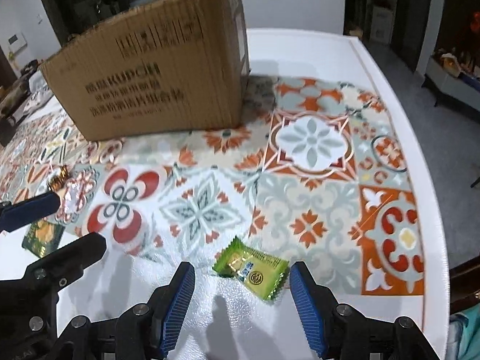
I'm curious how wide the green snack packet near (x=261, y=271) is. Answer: 2.6cm
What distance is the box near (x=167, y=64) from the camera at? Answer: 16.6cm
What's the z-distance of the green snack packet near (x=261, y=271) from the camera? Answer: 14.9cm
